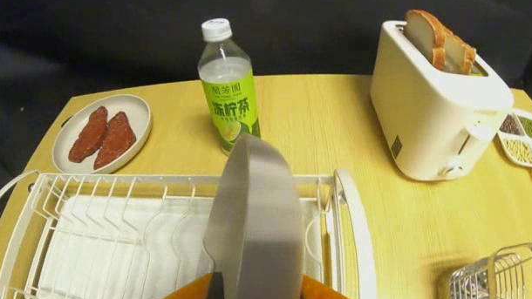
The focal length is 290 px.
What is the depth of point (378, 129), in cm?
40.2
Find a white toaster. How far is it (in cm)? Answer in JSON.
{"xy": [433, 107], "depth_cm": 25.0}
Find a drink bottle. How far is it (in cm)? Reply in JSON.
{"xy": [228, 87], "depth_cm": 29.3}
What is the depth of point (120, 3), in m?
0.413
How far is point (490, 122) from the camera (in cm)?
23.5
